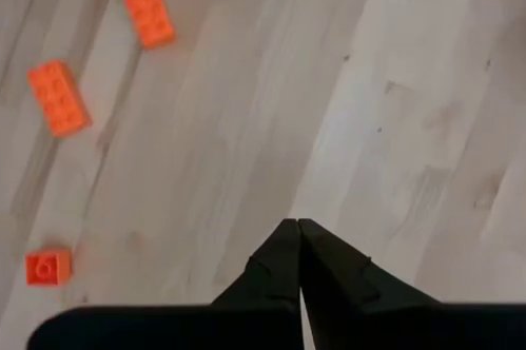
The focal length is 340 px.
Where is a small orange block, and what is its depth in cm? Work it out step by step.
Position in the image: (50, 77)
Edge pixels: (44, 65), (74, 132)
Apparent size = √((74 - 44)² + (132 - 65)²) = 73 px
Real size ≈ 6.6 cm
Depth = focal length · real size / apparent size = 340 · 6.6 / 73 = 30.7 cm
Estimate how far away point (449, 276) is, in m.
0.34
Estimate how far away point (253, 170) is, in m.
0.34
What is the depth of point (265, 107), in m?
0.34
